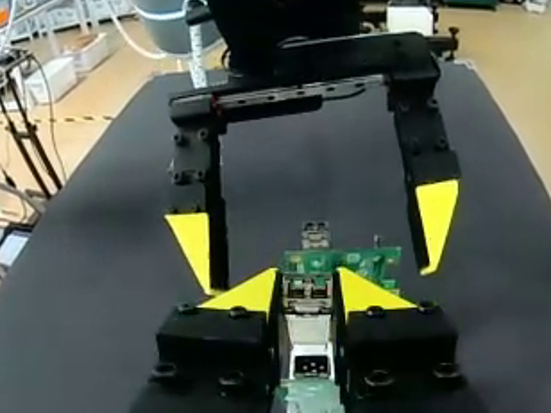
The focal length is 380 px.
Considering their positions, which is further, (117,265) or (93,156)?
(93,156)

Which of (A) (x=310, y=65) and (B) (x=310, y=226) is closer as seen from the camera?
(A) (x=310, y=65)

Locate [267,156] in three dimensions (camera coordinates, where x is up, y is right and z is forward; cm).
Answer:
(6.8, -1.1, 51.4)

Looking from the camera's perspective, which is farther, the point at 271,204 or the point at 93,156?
the point at 93,156

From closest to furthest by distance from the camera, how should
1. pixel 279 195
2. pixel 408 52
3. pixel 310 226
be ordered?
pixel 408 52, pixel 310 226, pixel 279 195

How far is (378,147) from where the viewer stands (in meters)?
0.495

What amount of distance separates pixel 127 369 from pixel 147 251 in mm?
148

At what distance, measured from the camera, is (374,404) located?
6.5cm

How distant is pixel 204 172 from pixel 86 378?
0.915 ft

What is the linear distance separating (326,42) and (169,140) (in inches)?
17.84

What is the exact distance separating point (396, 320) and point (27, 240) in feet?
1.754

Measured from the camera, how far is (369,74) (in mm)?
161

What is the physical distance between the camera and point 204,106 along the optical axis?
0.180 metres

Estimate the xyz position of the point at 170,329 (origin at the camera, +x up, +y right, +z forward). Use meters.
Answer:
(-0.029, -0.024, 0.082)

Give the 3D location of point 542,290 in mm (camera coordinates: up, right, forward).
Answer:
(-96, 254, 297)

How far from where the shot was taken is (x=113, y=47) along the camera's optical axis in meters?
3.362

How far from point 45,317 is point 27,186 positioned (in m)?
1.902

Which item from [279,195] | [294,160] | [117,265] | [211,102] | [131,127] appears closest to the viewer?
[211,102]

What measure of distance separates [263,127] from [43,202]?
1.635m

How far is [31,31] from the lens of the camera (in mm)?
4199

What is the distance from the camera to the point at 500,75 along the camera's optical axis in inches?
78.12

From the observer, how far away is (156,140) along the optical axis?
0.582 metres

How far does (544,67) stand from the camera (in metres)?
2.000
